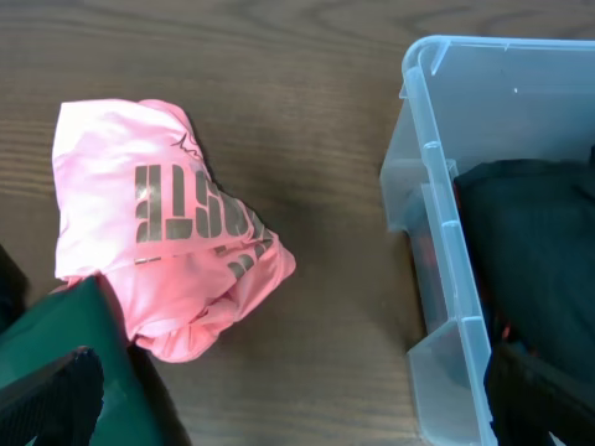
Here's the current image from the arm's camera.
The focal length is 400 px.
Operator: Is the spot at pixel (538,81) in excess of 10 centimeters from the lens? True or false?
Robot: true
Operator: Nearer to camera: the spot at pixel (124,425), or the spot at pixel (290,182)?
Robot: the spot at pixel (124,425)
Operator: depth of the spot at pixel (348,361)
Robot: 31.0 centimeters
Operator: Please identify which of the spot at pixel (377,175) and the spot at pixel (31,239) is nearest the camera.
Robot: the spot at pixel (31,239)
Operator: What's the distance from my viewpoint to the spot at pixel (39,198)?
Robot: 33.6 centimeters
